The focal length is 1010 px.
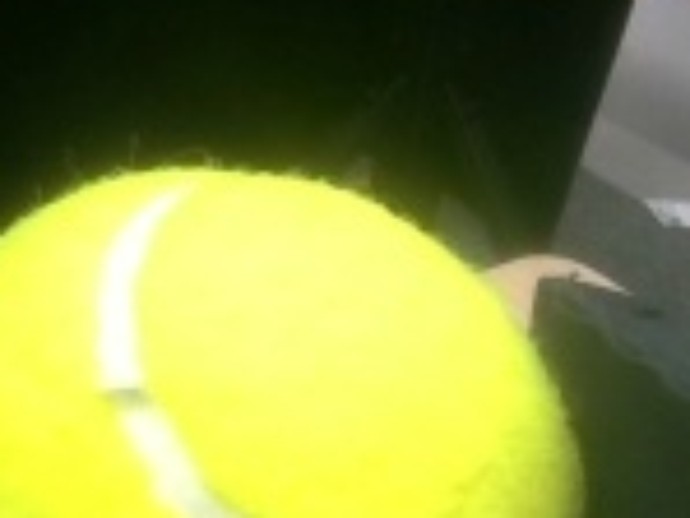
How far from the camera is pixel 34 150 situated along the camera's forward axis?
121.6 centimetres

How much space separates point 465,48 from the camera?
4.571 ft

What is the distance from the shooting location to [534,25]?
1324 mm

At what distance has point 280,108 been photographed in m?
1.40

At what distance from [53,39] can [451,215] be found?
0.66m

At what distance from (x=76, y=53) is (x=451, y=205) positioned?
2.022ft

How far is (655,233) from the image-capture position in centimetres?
185.0

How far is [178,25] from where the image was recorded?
1.23 meters

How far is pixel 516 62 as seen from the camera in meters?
1.37

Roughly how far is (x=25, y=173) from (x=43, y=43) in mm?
179

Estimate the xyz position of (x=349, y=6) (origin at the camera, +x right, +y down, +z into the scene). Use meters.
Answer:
(0.001, -0.331, 1.362)

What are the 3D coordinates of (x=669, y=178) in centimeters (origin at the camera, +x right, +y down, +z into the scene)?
(57.2, -14.7, 202.0)

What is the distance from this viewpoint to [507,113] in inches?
55.85

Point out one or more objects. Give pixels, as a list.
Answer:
- yellow-green tennis ball (219, 497)
